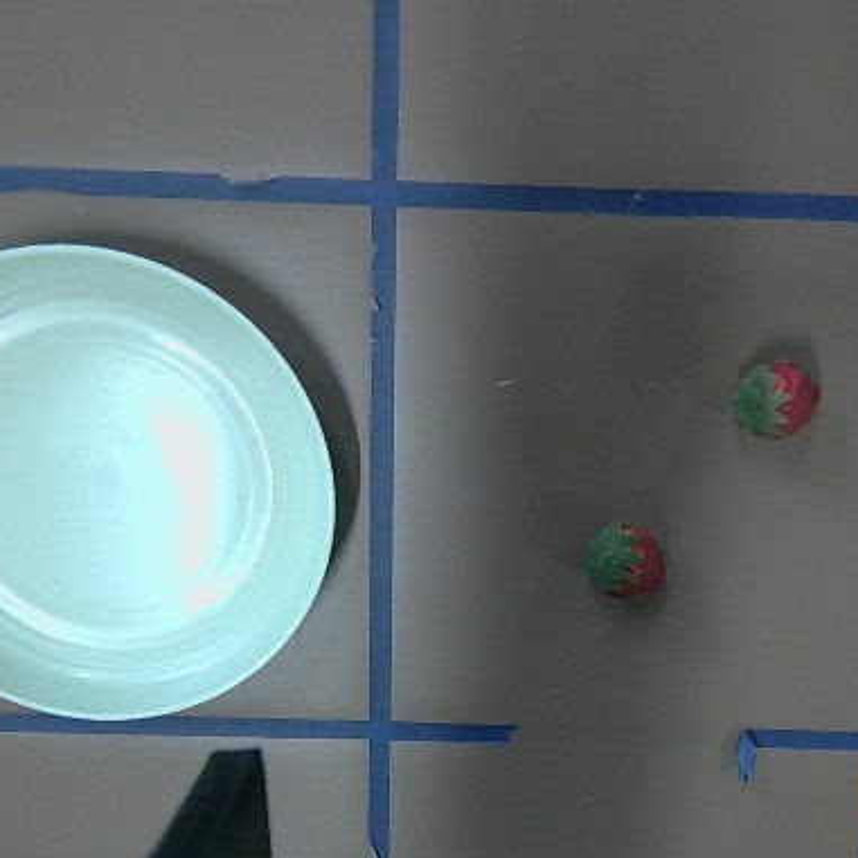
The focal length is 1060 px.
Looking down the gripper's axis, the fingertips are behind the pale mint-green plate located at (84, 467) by 280 millimeters.
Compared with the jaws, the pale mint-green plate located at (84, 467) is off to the left.
